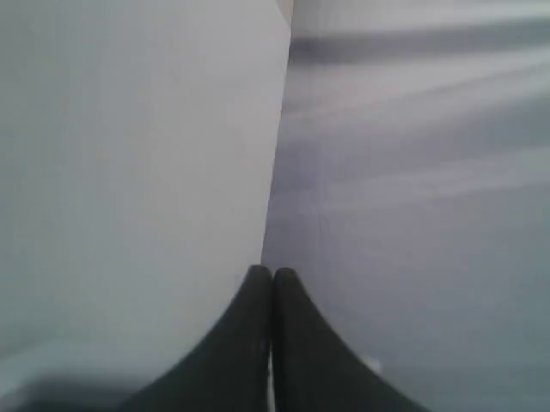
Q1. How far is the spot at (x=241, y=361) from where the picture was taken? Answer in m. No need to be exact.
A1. I'd say 0.07 m.

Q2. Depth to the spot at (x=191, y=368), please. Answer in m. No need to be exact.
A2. It's 0.07 m away.

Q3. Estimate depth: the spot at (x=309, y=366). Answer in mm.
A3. The spot at (x=309, y=366) sits about 72 mm away.

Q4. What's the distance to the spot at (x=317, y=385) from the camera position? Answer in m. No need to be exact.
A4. Roughly 0.07 m.

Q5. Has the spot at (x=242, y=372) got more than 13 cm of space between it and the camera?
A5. no

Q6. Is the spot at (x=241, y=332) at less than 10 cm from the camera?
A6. yes

